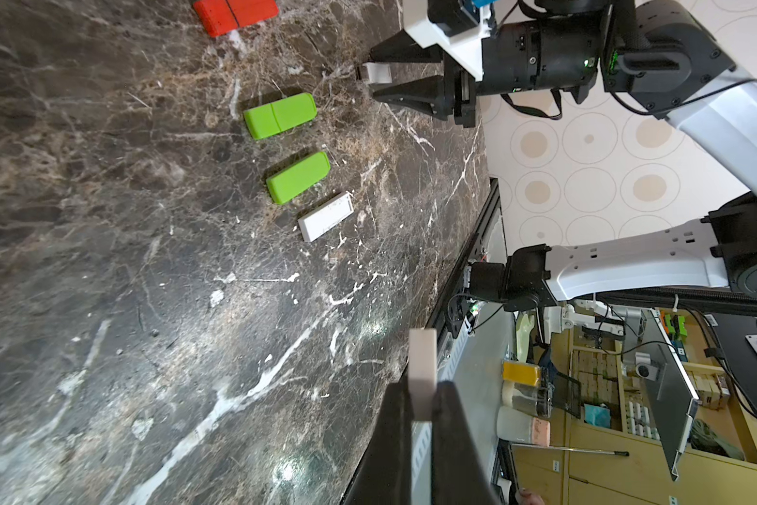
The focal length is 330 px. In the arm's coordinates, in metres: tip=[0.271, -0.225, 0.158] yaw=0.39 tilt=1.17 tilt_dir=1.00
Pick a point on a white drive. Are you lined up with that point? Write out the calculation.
White drive: pixel (324, 224)
Spot straight below the gripper: (156, 335)
Error right in the image ≈ 0.108 m
Error up in the image ≈ 0.057 m
Image right, in the arm's axes = (cos(yaw), sin(yaw)) = (cos(0.39), sin(0.39)) = (0.925, 0.380)
Image up, in the arm's axes = (-sin(yaw), cos(yaw)) = (-0.380, 0.925)
Move = error right · image right + error up · image up = 0.108 · (0.925, 0.380) + 0.057 · (-0.380, 0.925) = (0.078, 0.094) m
Target = tip + move = (0.271, -0.225) + (0.078, 0.094) = (0.349, -0.131) m
Length of the move = √(0.078² + 0.094²) = 0.122 m
Lined up (within 0.02 m)? 0.122 ≥ 0.02, so no
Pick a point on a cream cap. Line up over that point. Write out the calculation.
Cream cap: pixel (422, 357)
Spot straight below the gripper: (156, 335)
Error right in the image ≈ -0.005 m, after correcting for the viewing angle (in raw pixels, the point is right of the landing spot)
Error up in the image ≈ 0.013 m, after correcting for the viewing angle (in raw pixels, the point is below the landing spot)
Image right, in the arm's axes = (cos(yaw), sin(yaw)) = (cos(0.39), sin(0.39)) = (0.925, 0.380)
Image up, in the arm's axes = (-sin(yaw), cos(yaw)) = (-0.380, 0.925)
Move = error right · image right + error up · image up = -0.005 · (0.925, 0.380) + 0.013 · (-0.380, 0.925) = (-0.010, 0.010) m
Target = tip + move = (0.271, -0.225) + (-0.010, 0.010) = (0.261, -0.215) m
Length of the move = √((-0.010)² + 0.010²) = 0.014 m
Lined up before the move (within 0.02 m)? 0.014 < 0.02, so yes
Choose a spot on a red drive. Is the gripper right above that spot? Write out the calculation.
Red drive: pixel (235, 10)
Spot straight below the gripper: (156, 335)
Error right in the image ≈ 0.025 m
Error up in the image ≈ 0.174 m
Image right, in the arm's axes = (cos(yaw), sin(yaw)) = (cos(0.39), sin(0.39)) = (0.925, 0.380)
Image up, in the arm's axes = (-sin(yaw), cos(yaw)) = (-0.380, 0.925)
Move = error right · image right + error up · image up = 0.025 · (0.925, 0.380) + 0.174 · (-0.380, 0.925) = (-0.043, 0.170) m
Target = tip + move = (0.271, -0.225) + (-0.043, 0.170) = (0.228, -0.055) m
Length of the move = √((-0.043)² + 0.170²) = 0.175 m
Lined up (within 0.02 m)? 0.175 ≥ 0.02, so no
